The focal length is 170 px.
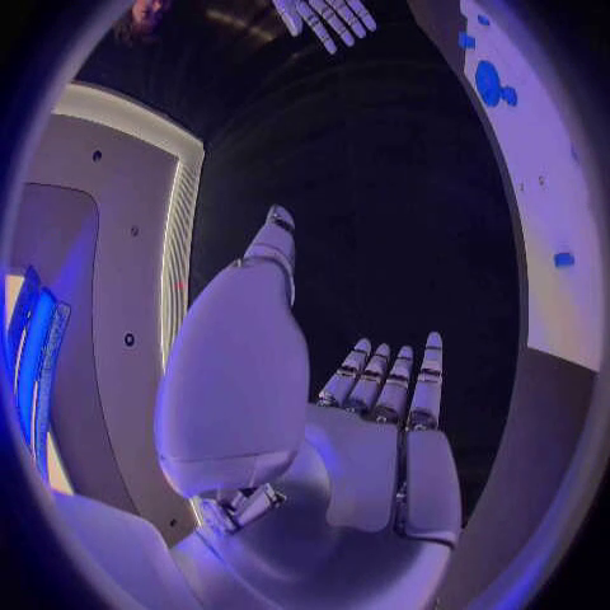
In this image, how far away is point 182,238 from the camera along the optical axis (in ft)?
3.701

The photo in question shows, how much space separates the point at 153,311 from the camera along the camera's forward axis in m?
0.961

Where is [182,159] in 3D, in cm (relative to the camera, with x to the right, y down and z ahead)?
(-106.9, -100.2, 104.8)

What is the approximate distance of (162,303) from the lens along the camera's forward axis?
3.360 feet

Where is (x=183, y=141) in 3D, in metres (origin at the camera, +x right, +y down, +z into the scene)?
(-1.078, -1.144, 1.015)

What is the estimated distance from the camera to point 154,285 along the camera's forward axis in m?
0.967

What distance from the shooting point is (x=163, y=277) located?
1.026m

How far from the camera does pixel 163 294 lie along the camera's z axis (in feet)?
3.374

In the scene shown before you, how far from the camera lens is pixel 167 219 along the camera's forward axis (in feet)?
3.370

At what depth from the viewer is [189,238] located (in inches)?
46.01

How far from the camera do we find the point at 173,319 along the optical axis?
107.5 centimetres
